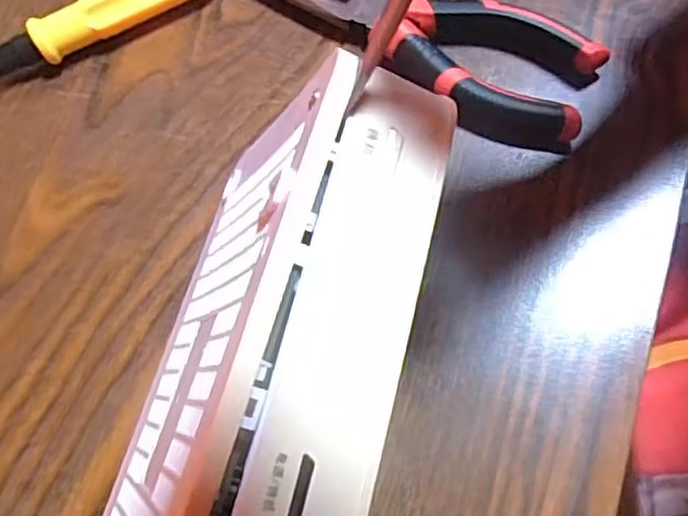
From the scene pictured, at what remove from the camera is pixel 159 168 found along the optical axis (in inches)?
11.50

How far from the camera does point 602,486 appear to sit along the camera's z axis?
0.239 meters

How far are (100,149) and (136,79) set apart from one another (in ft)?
0.117

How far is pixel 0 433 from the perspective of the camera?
0.878 ft

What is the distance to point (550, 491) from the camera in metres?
0.241

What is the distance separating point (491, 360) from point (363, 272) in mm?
110

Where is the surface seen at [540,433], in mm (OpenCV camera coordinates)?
(70, 62, 246)

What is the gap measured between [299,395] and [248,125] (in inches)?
6.65

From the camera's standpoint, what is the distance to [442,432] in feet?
0.821

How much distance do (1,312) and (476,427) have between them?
18.3 centimetres

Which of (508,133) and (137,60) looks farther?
(137,60)

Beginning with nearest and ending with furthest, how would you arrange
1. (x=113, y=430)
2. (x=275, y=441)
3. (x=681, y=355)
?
(x=275, y=441)
(x=113, y=430)
(x=681, y=355)

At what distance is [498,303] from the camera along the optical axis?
263mm

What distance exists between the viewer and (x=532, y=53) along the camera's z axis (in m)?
0.284

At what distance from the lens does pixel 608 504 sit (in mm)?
238

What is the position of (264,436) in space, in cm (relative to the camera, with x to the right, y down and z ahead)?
(-1.5, 3.5, 14.4)

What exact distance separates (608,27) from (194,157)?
0.194 m

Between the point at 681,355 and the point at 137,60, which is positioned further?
the point at 681,355

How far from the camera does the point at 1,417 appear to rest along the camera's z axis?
269 mm

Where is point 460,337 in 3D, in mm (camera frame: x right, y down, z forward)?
(44, 29, 260)

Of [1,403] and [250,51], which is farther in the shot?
[250,51]

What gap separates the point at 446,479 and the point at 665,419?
0.656 ft

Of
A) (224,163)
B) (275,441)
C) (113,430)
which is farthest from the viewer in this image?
(224,163)
